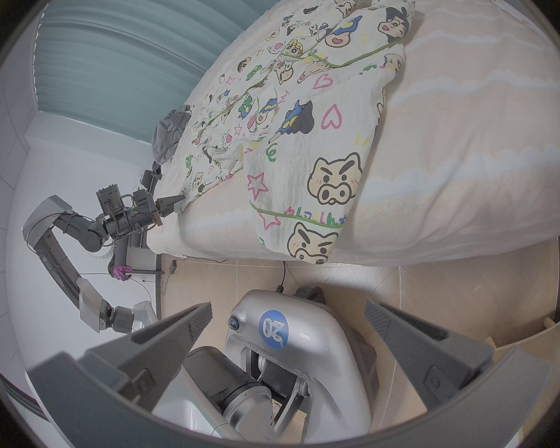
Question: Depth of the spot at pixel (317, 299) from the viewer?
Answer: 49.4 centimetres

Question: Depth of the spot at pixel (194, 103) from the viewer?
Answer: 79.8 centimetres

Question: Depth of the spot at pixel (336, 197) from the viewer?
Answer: 12.5 centimetres

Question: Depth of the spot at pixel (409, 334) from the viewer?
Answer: 5.3 centimetres

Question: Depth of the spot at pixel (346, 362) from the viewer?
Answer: 24.7 centimetres

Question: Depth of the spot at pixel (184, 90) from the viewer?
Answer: 135.5 centimetres

